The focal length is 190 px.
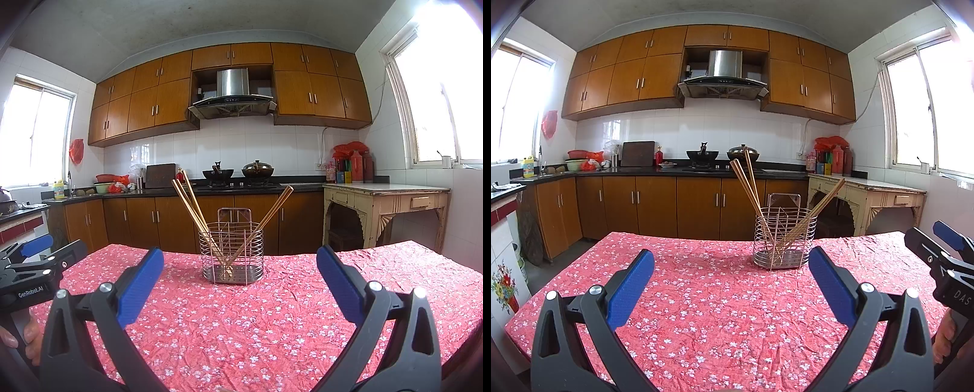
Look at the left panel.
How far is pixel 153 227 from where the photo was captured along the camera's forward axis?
163.6cm

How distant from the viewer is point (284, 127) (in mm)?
2001

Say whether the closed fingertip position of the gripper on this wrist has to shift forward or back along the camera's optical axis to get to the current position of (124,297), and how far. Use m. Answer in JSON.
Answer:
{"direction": "back", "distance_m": 0.068}

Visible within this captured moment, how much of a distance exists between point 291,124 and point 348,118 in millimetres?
665

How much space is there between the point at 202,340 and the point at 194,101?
212.3 cm

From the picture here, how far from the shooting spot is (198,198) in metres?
1.575

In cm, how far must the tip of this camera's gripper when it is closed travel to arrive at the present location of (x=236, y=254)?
29.6

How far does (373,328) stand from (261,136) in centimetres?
213.1

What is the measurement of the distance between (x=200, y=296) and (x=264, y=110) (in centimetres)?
190.9

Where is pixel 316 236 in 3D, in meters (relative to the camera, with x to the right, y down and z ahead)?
(0.673, 0.351, 1.534)

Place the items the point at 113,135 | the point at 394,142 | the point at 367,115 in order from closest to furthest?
the point at 394,142 → the point at 367,115 → the point at 113,135

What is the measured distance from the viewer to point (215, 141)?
2.076 metres

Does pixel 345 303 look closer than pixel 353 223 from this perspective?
Yes

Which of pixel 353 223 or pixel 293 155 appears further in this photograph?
pixel 293 155

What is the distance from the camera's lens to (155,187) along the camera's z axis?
2.087 metres

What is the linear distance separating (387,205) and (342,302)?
0.907 metres

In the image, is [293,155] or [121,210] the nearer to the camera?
[121,210]

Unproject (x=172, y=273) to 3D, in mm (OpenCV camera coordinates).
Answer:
(-180, 201, 437)

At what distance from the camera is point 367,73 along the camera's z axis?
54.23 inches

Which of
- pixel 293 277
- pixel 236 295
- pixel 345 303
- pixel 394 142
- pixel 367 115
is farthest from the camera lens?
pixel 367 115

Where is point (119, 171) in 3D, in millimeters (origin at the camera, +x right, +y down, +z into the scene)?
(-1719, -356, 2215)

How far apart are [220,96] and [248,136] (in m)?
0.600

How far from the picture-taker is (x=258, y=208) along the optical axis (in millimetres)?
1544

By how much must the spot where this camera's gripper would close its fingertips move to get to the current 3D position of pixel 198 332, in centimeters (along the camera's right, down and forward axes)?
(-7.0, 18.2, 10.6)

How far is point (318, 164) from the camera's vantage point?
6.599ft

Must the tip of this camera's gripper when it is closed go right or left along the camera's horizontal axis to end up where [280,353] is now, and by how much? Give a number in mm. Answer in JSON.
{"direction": "right", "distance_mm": 54}

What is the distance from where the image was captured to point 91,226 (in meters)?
1.465
